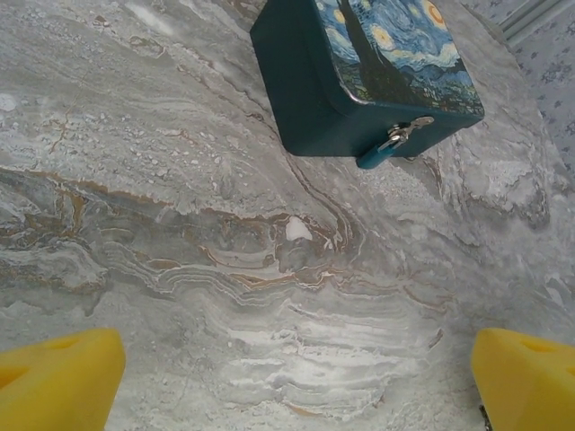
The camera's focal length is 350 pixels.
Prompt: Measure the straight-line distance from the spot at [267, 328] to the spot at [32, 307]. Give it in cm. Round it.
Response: 12 cm

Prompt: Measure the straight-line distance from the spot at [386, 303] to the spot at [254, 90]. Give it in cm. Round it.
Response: 19 cm

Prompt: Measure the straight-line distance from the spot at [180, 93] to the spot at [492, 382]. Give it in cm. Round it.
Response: 23 cm

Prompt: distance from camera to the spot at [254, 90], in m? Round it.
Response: 0.27 m

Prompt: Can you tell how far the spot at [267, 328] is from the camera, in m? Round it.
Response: 0.21 m

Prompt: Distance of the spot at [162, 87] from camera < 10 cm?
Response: no

